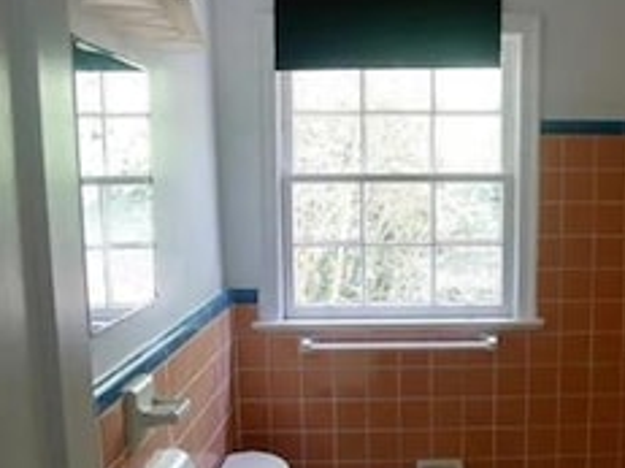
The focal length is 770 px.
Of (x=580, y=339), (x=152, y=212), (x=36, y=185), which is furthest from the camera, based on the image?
(x=580, y=339)

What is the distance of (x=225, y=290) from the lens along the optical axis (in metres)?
2.65

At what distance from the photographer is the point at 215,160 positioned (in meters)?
2.61

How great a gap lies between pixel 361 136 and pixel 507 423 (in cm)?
112

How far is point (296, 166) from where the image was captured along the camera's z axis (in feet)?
8.85

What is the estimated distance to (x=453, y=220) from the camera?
104 inches

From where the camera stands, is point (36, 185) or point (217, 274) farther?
point (217, 274)

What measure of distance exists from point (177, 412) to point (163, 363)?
0.75ft

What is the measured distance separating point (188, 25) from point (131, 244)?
1.62 feet

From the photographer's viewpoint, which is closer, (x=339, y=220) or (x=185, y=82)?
(x=185, y=82)

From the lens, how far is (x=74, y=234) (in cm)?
86

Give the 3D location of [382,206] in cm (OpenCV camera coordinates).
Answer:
(26, -9, 267)

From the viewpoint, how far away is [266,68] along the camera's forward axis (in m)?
2.62

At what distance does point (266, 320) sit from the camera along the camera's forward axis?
2.65 metres

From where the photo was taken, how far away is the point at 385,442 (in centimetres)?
260

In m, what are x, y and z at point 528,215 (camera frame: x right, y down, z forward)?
(0.74, -0.06, 2.54)

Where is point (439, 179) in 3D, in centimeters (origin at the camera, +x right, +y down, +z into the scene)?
(45, -18, 263)

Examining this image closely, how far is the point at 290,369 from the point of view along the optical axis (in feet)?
8.64

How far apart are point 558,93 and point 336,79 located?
75 centimetres

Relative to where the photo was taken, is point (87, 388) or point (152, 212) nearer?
point (87, 388)

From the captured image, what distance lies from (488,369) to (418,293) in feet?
1.19

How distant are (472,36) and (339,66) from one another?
17.4 inches

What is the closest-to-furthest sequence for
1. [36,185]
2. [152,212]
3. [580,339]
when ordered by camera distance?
[36,185] → [152,212] → [580,339]
